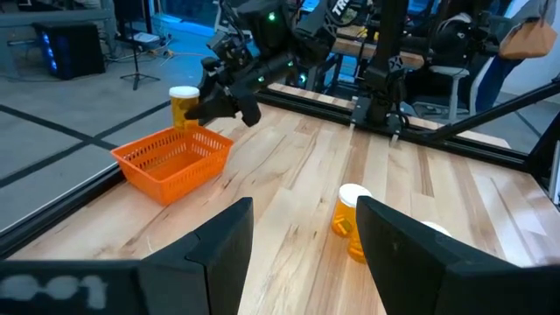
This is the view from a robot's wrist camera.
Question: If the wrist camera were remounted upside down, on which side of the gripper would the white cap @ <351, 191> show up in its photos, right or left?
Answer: left

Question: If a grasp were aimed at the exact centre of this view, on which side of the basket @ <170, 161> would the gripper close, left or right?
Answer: right

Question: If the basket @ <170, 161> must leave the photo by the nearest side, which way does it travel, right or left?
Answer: left

